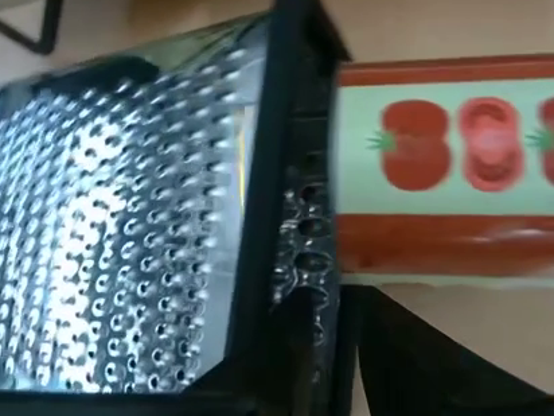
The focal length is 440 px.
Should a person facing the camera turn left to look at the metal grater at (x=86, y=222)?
no
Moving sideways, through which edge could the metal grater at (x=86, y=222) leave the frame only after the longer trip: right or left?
right
